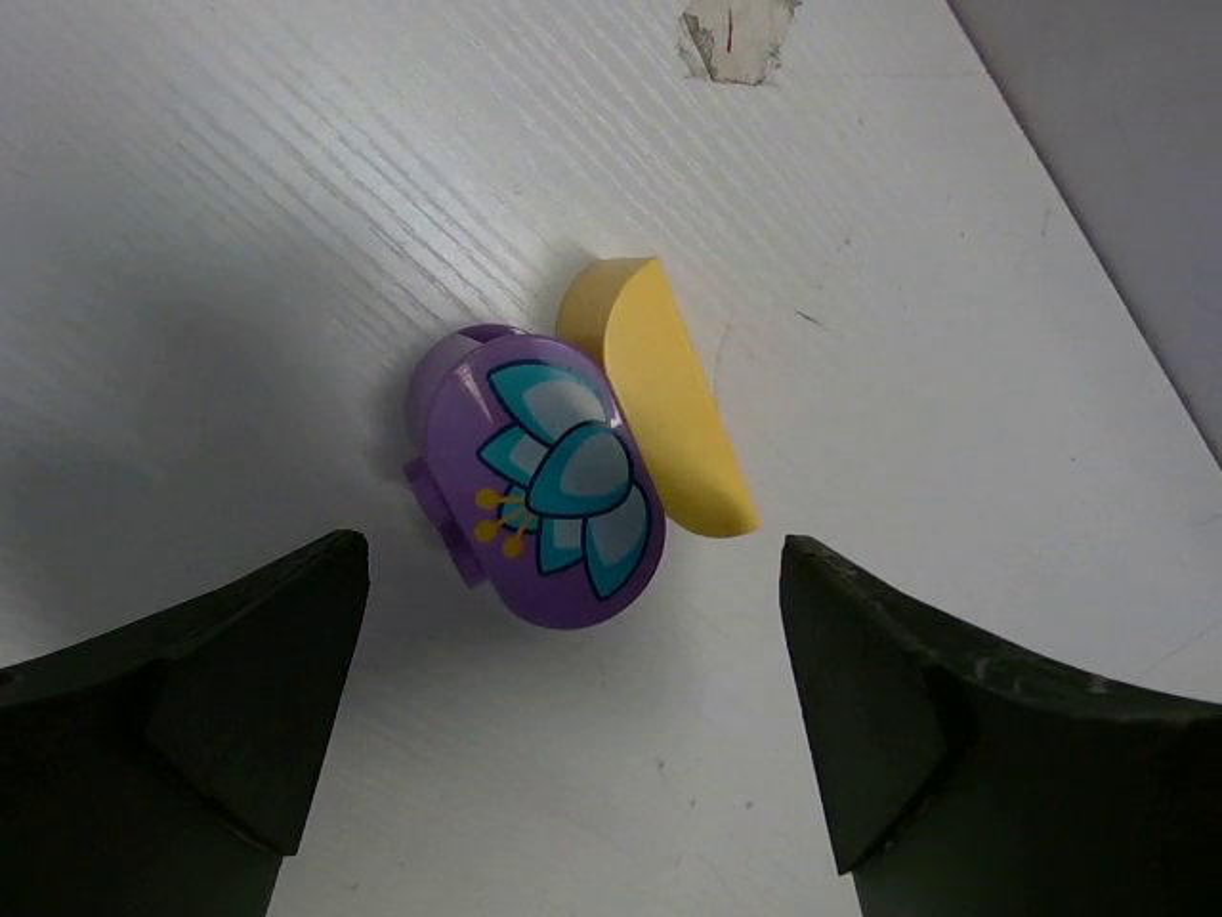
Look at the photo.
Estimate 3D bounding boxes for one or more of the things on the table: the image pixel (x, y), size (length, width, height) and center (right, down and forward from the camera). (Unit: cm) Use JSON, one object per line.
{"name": "yellow half-round block", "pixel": [625, 314], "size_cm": [6.2, 1.9, 3.2], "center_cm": [0.7, -1.2, 16.8]}
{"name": "purple plastic toy", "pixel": [535, 484], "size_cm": [6.3, 4.2, 3.3], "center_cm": [-2.0, 0.3, 16.1]}

